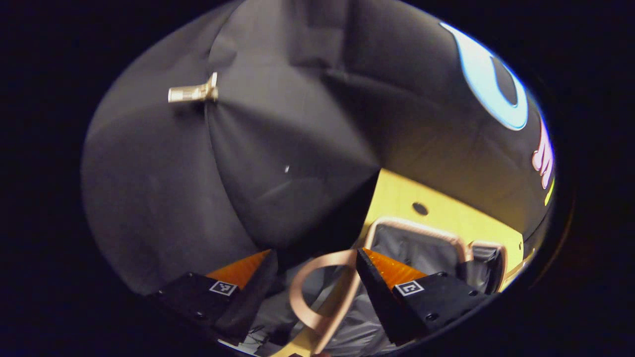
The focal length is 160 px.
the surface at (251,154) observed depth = 304 mm
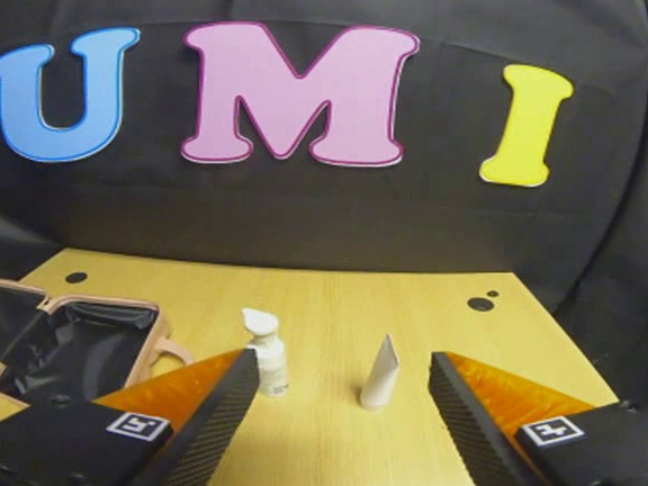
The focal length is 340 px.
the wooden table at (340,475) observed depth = 298 mm
